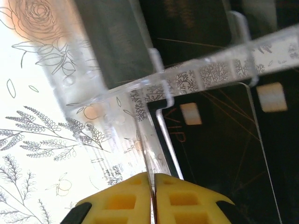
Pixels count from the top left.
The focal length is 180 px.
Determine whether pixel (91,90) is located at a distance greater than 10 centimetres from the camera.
Yes.

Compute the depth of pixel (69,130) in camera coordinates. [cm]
It's 13.8 centimetres away.

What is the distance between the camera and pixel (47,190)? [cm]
13.7 centimetres.

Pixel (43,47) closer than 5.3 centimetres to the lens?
No.

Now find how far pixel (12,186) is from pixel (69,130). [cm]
I'd say 5.6 centimetres.

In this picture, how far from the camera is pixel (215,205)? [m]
Its depth is about 0.061 metres.

